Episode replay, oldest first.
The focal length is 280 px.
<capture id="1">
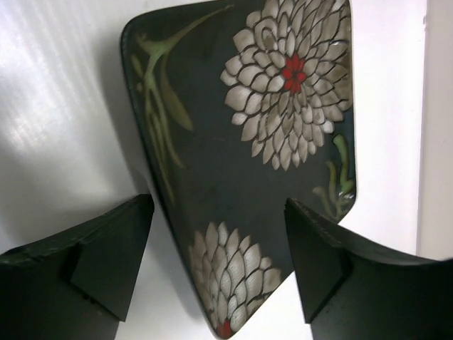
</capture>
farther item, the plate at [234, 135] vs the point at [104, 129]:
The plate at [234, 135].
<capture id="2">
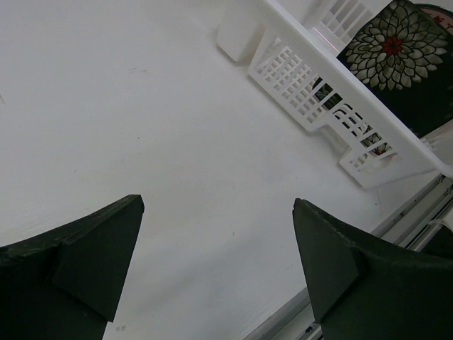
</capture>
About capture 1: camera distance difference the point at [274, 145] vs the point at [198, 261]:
4.7 cm.
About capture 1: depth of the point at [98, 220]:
10.4 cm.
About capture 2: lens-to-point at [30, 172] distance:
30.3 cm.
